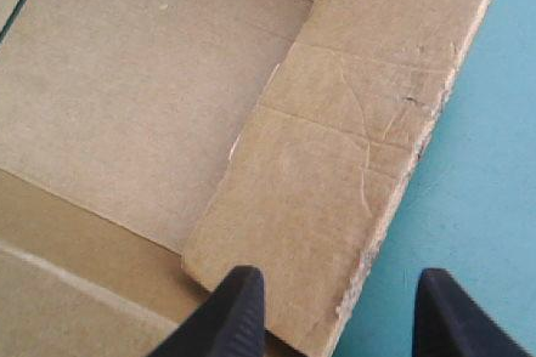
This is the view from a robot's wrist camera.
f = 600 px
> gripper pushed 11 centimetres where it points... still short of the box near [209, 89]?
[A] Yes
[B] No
A
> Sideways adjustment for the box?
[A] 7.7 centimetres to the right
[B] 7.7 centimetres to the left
B
